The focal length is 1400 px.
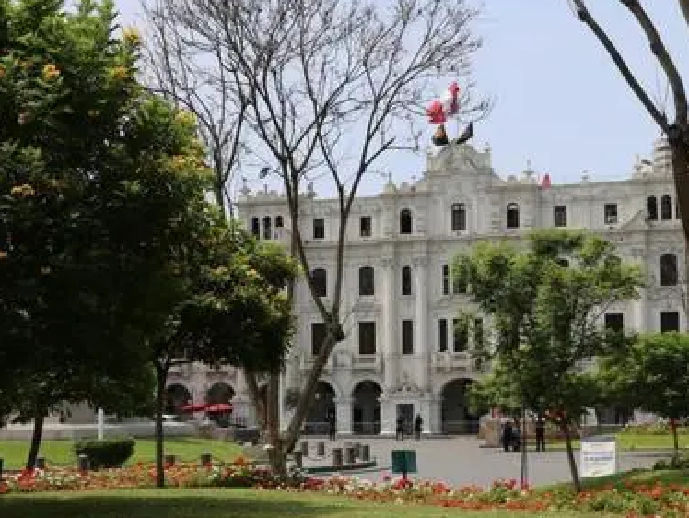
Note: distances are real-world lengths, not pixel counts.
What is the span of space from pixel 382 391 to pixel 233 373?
30.7 ft

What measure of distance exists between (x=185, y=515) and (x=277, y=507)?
5.16ft

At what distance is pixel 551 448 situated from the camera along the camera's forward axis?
5018 centimetres

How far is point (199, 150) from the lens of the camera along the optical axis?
16.6 metres

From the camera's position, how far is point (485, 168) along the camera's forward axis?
241 ft

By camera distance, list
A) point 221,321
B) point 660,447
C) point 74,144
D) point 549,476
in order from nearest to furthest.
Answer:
point 74,144 → point 221,321 → point 549,476 → point 660,447

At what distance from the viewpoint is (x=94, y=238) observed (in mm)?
15158

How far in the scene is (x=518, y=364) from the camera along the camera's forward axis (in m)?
25.7

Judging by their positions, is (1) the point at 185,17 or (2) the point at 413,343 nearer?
(1) the point at 185,17

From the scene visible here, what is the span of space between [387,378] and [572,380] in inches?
1954

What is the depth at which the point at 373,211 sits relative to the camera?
75.9 meters

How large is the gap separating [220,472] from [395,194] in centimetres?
5097

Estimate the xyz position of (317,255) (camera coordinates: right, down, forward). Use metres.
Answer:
(-1.44, -0.20, 75.94)

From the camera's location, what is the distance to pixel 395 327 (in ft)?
247

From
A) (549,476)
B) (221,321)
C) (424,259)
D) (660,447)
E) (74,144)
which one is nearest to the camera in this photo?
(74,144)

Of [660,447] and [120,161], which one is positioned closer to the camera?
[120,161]

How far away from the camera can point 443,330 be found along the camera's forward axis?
74.6m

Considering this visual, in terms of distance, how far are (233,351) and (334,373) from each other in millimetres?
52347

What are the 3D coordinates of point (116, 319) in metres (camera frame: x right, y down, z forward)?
(-2.58, 0.69, 16.01)

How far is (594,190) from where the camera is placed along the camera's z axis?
71.3 m

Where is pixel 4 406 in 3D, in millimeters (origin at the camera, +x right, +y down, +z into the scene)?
(-7455, 3236, 31021)

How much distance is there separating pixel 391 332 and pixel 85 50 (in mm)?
60676

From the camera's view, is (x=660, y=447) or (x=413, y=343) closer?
(x=660, y=447)
